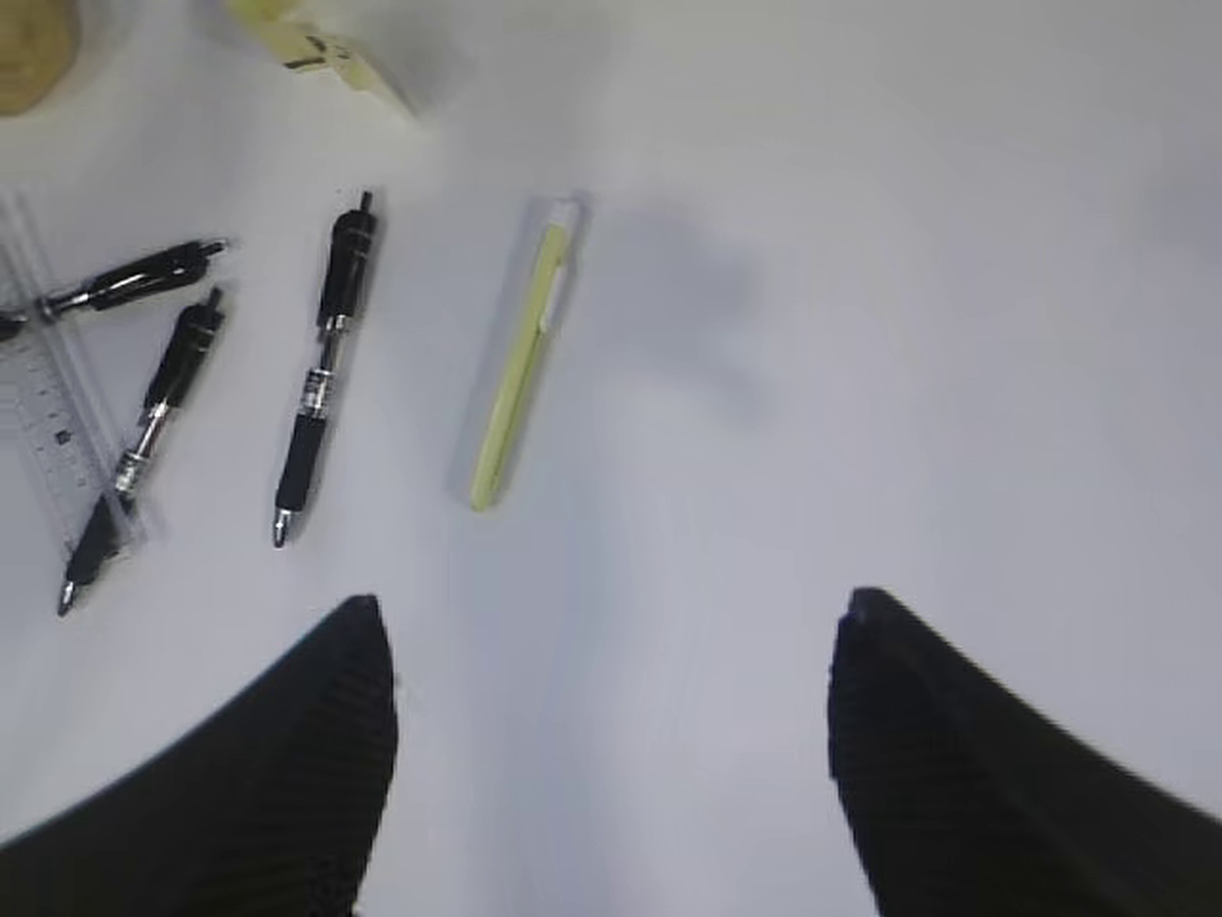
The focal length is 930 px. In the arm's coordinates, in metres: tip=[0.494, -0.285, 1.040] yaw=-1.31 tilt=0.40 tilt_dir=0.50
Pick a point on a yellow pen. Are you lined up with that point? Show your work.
Yellow pen: pixel (548, 272)
Where the gripper would land: (655, 459)
Error right in the image ~ -0.042 m
Error up in the image ~ 0.073 m
Image right, in the arm's axes = (cos(yaw), sin(yaw)) = (cos(-1.31), sin(-1.31)) = (0.258, -0.966)
Image up, in the arm's axes = (-sin(yaw), cos(yaw)) = (0.966, 0.258)
Move = error right * image right + error up * image up = -0.042 * (0.258, -0.966) + 0.073 * (0.966, 0.258) = (0.060, 0.059) m
Target = tip + move = (0.494, -0.285) + (0.060, 0.059) = (0.554, -0.226) m
Distance to move = sqrt(0.060**2 + 0.059**2) = 0.084 m
Lined up (within 0.02 m)? 0.084 >= 0.02, so no
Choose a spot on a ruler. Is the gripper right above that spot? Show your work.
Ruler: pixel (48, 425)
Where the gripper would land: (655, 459)
Error right in the image ~ -0.252 m
Error up in the image ~ 0.013 m
Image right, in the arm's axes = (cos(yaw), sin(yaw)) = (cos(-1.31), sin(-1.31)) = (0.258, -0.966)
Image up, in the arm's axes = (-sin(yaw), cos(yaw)) = (0.966, 0.258)
Move = error right * image right + error up * image up = -0.252 * (0.258, -0.966) + 0.013 * (0.966, 0.258) = (-0.052, 0.247) m
Target = tip + move = (0.494, -0.285) + (-0.052, 0.247) = (0.442, -0.038) m
Distance to move = sqrt((-0.052)**2 + 0.247**2) = 0.252 m
Lined up (within 0.02 m)? 0.252 >= 0.02, so no
